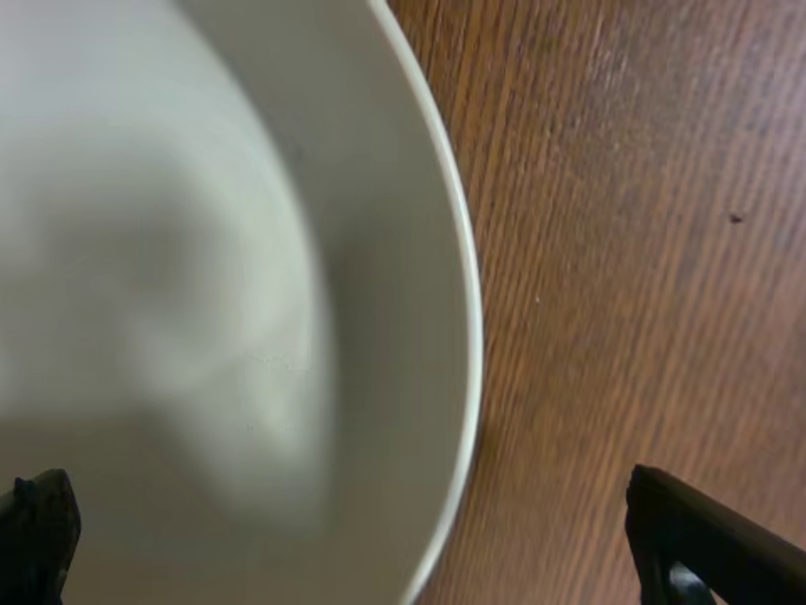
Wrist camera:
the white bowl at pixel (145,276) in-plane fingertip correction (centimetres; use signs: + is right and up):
(-5, +2)
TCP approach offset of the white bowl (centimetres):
6
